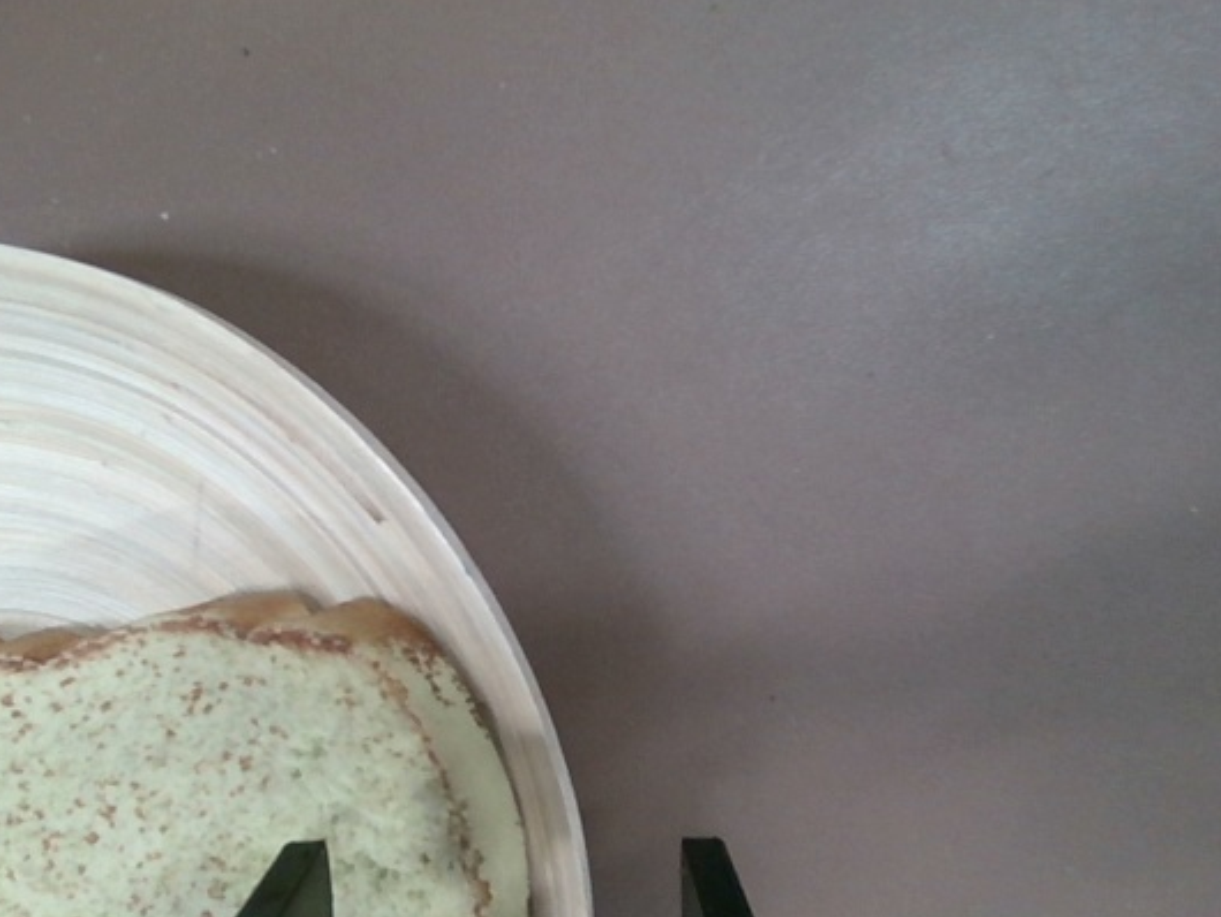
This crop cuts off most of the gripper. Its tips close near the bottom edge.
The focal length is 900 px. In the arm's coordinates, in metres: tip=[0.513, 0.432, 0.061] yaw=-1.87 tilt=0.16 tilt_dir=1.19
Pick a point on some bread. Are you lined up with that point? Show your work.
Bread: pixel (130, 768)
Where the gripper would land: (520, 841)
Gap right in the picture ≈ -0.084 m
Gap up in the picture ≈ 0.012 m
Picture right, in the arm's axes = (cos(yaw), sin(yaw)) = (cos(-1.87), sin(-1.87)) = (-0.295, -0.956)
Picture up, in the arm's axes = (-sin(yaw), cos(yaw)) = (0.956, -0.295)
Move = gap right × picture right + gap up × picture up = -0.084 × (-0.295, -0.956) + 0.012 × (0.956, -0.295) = (0.036, 0.077) m
New position = tip + move = (0.513, 0.432) + (0.036, 0.077) = (0.549, 0.509) m
Length of the move = √(0.036² + 0.077²) = 0.085 m
Lined up (within 0.02 m)? 0.085 ≥ 0.02, so no
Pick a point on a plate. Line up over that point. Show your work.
Plate: pixel (58, 445)
Where the gripper would land: (520, 841)
Gap right in the picture ≈ -0.105 m
Gap up in the picture ≈ 0.081 m
Picture right, in the arm's axes = (cos(yaw), sin(yaw)) = (cos(-1.87), sin(-1.87)) = (-0.295, -0.956)
Picture up, in the arm's axes = (-sin(yaw), cos(yaw)) = (0.956, -0.295)
Move = gap right × picture right + gap up × picture up = -0.105 × (-0.295, -0.956) + 0.081 × (0.956, -0.295) = (0.108, 0.076) m
New position = tip + move = (0.513, 0.432) + (0.108, 0.076) = (0.621, 0.508) m
Length of the move = √(0.108² + 0.076²) = 0.132 m
Already lined up (within 0.02 m)? 0.132 ≥ 0.02, so no
